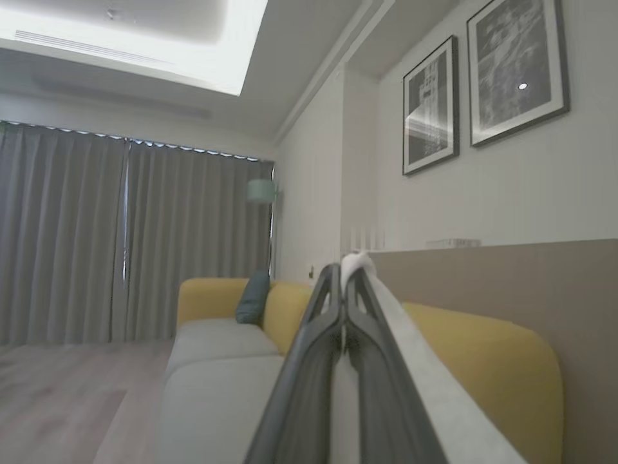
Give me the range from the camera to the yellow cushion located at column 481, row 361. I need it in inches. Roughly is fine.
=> 25 in
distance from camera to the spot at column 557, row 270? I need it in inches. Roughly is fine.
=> 29 in
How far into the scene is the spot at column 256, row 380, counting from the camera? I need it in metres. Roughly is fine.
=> 1.20 m
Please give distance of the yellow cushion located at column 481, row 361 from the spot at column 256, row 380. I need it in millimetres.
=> 861 mm
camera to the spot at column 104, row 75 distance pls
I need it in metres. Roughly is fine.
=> 2.98 m
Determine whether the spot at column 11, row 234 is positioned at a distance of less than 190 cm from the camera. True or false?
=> false
